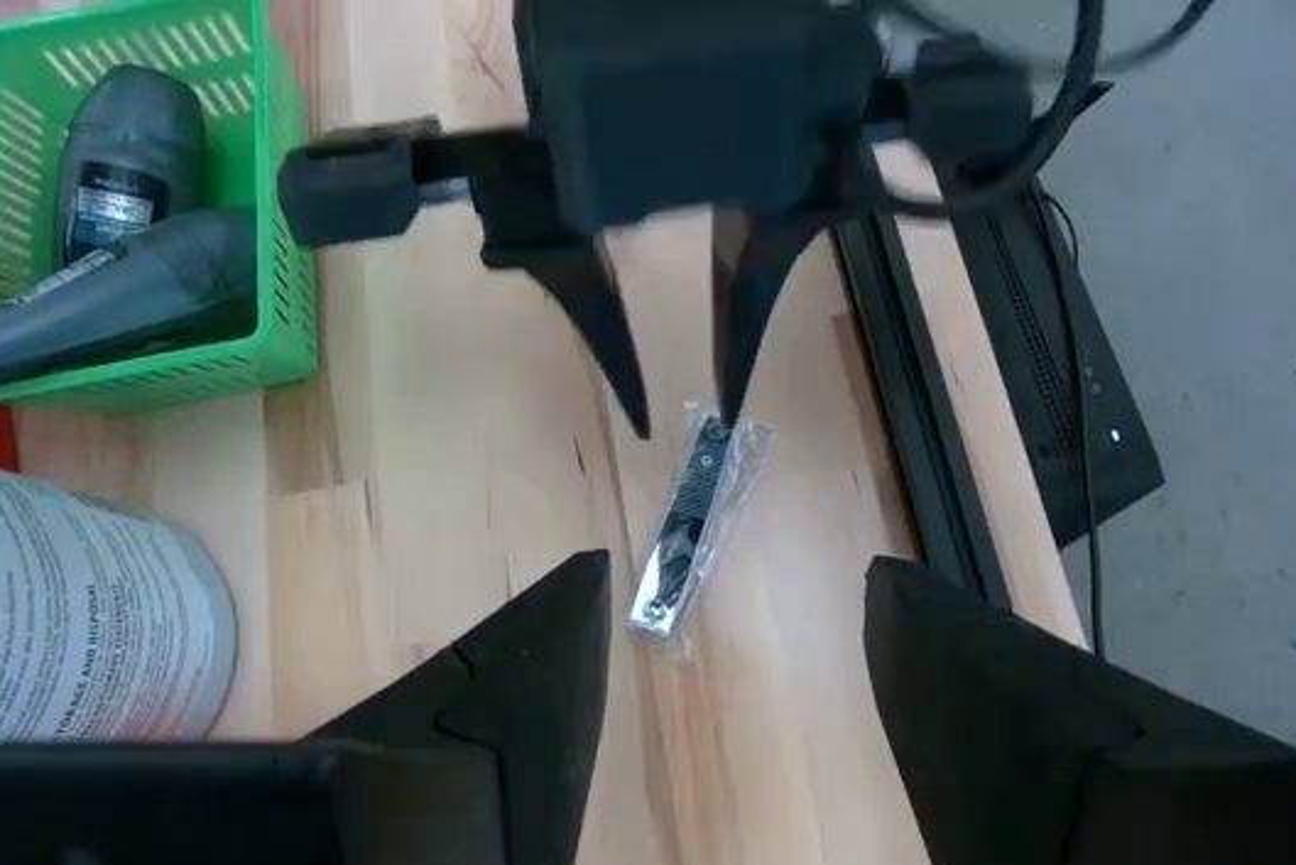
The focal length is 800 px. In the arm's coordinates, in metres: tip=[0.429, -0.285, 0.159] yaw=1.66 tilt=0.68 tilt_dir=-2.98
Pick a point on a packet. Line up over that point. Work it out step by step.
Packet: pixel (687, 530)
Spot straight below the gripper: (723, 656)
Gap right in the picture ≈ -0.011 m
Gap up in the picture ≈ 0.041 m
Picture right, in the arm's axes = (cos(yaw), sin(yaw)) = (cos(1.66), sin(1.66)) = (-0.089, 0.996)
Picture up, in the arm's axes = (-sin(yaw), cos(yaw)) = (-0.996, -0.089)
Move = gap right · picture right + gap up · picture up = -0.011 · (-0.089, 0.996) + 0.041 · (-0.996, -0.089) = (-0.040, -0.015) m
Target = tip + move = (0.429, -0.285) + (-0.040, -0.015) = (0.389, -0.300) m
Length of the move = √((-0.040)² + (-0.015)²) = 0.043 m
Lined up before the move (within 0.02 m)? 0.043 ≥ 0.02, so no
